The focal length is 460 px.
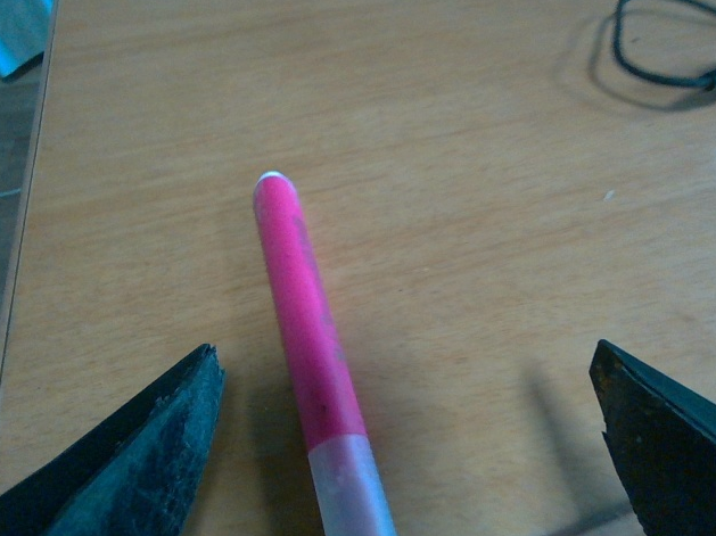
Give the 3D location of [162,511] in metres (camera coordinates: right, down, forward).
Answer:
(-0.034, 0.043, 0.078)

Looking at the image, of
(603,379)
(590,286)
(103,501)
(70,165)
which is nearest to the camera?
(103,501)

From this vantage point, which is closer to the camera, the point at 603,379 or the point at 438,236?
the point at 603,379

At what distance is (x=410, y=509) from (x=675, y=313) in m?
0.102

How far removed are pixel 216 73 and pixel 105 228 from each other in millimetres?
108

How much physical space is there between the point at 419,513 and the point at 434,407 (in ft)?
0.087

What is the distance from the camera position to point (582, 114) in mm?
204

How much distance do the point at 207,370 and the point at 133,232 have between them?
9.2 centimetres

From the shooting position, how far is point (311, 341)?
0.392 feet

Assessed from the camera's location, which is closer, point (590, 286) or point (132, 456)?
point (132, 456)

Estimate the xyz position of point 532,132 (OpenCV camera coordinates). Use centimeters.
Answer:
(7.5, -5.9, 19.6)

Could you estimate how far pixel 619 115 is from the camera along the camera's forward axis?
0.664 ft

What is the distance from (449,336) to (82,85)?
8.51 inches

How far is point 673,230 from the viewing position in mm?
161

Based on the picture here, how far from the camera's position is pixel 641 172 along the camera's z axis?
0.590 feet

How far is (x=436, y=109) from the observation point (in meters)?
0.209

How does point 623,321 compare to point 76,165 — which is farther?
point 76,165

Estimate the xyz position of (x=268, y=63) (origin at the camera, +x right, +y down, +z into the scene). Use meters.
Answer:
(-0.046, -0.106, 0.234)

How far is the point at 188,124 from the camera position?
20.3 centimetres

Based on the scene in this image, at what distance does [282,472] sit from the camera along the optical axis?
11.3 cm

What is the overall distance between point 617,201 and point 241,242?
0.457 feet

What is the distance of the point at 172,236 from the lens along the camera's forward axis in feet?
0.532

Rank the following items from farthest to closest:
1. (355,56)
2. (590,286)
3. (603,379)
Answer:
1. (355,56)
2. (590,286)
3. (603,379)
